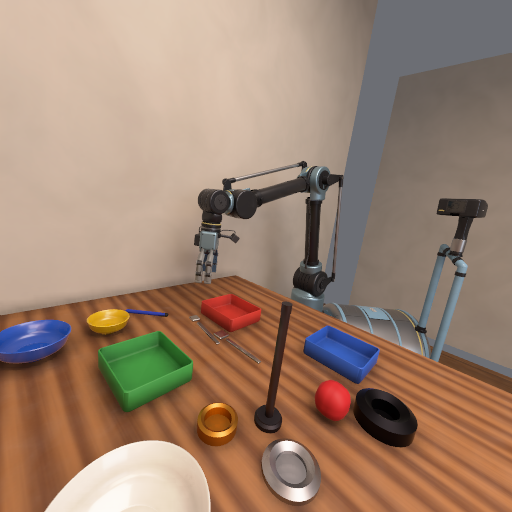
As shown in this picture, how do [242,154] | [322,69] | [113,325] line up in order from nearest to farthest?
1. [113,325]
2. [242,154]
3. [322,69]

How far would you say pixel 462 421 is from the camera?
51.4 centimetres

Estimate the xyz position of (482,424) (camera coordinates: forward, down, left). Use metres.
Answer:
(0.513, 0.354, -0.476)

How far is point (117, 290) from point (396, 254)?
285.1 cm

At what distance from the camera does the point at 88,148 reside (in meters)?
0.73

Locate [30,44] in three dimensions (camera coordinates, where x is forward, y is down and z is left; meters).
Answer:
(0.596, -0.516, 0.551)

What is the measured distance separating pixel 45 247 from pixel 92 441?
1.896 ft

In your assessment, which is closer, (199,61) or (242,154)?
(199,61)

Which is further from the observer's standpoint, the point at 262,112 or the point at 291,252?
the point at 291,252

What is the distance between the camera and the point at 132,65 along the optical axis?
0.76 meters

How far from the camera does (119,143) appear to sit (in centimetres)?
78.0

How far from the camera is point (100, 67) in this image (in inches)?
27.63

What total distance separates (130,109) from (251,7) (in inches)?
27.94

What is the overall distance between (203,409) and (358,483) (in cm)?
26.7

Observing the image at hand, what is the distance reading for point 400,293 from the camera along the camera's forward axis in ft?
9.17

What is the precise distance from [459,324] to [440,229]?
97.4 cm

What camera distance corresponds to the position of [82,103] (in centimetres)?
69.2

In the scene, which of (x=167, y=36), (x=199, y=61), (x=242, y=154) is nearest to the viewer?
(x=167, y=36)

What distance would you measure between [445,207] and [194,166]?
105.5 cm

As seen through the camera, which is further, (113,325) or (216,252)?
(216,252)

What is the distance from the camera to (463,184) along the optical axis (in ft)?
7.75

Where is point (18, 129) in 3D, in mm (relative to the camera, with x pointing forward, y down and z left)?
(615, -319, 598)

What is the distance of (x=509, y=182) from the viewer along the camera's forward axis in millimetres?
2153
